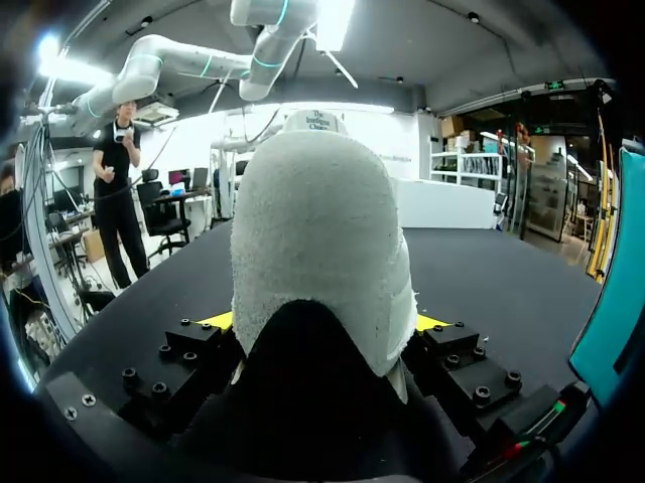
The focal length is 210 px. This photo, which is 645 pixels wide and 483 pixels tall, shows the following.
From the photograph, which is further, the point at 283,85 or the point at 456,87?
the point at 283,85

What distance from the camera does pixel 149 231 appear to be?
177.5 cm

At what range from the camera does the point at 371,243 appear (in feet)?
0.23

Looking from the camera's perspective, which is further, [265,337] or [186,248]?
[186,248]

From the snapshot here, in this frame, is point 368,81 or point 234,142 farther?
point 368,81

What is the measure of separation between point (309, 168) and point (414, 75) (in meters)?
5.09

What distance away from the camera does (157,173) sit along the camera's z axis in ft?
6.55

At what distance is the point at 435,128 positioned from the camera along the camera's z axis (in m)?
4.21

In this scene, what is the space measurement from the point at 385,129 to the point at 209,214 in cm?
404.2

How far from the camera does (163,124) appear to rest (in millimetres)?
3678

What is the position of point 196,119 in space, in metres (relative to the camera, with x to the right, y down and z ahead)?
(-3.053, -2.823, 3.832)

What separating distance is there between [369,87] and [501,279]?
512.6 centimetres

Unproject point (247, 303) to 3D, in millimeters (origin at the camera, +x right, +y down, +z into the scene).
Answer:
(-28, 24, 71)

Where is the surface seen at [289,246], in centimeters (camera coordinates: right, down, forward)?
(-1.1, 0.3, 6.5)

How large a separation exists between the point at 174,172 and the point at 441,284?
17.664 feet

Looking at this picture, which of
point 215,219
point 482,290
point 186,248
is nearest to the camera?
point 482,290

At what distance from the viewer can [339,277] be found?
0.07m

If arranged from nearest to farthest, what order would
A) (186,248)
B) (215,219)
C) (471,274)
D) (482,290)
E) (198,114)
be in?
(482,290) → (471,274) → (186,248) → (215,219) → (198,114)

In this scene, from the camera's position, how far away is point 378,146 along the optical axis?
4333 mm

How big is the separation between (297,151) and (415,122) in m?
5.36

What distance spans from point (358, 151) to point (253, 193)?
0.04m

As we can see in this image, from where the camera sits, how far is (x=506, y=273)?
0.680 ft

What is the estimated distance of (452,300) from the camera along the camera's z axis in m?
0.17
